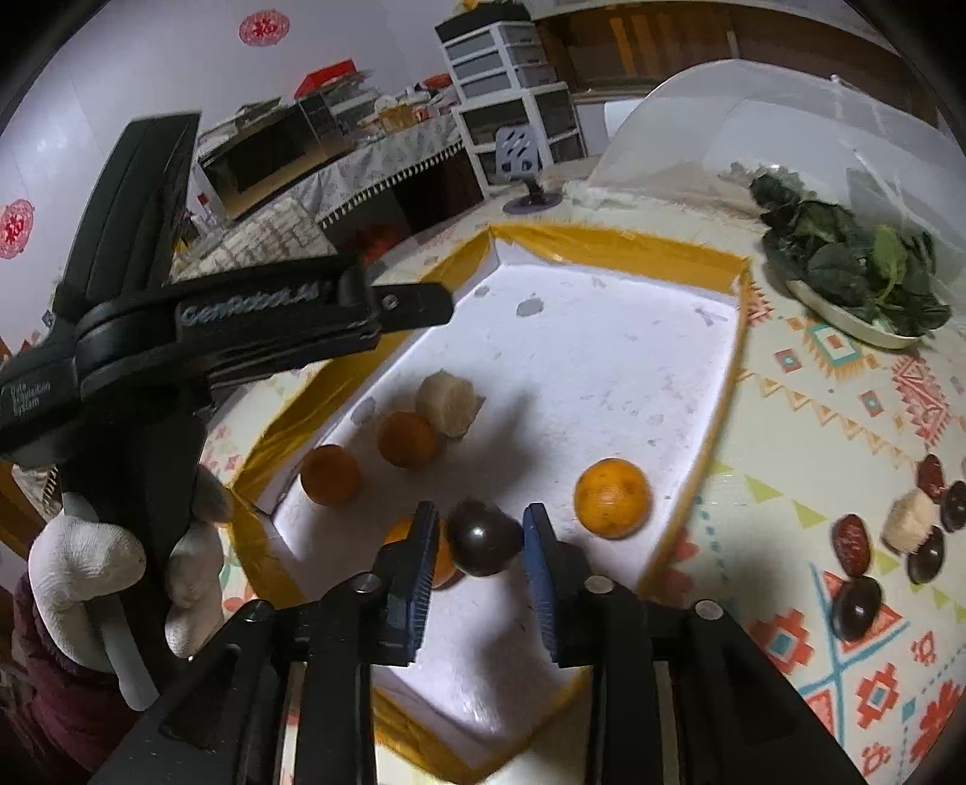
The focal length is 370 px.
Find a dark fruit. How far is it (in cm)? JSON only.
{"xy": [484, 538], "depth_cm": 11.2}
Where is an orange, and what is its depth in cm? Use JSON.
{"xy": [611, 494], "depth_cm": 13.7}
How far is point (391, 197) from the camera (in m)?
1.655
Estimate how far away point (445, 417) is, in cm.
20.1
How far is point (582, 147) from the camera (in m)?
1.186
